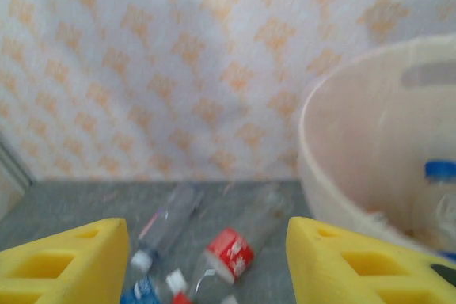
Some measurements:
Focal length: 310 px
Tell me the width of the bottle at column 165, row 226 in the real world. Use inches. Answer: roughly 2.2 inches
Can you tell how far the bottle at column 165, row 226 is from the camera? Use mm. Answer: It's about 528 millimetres away.
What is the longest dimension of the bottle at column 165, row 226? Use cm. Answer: Looks like 18.9 centimetres.
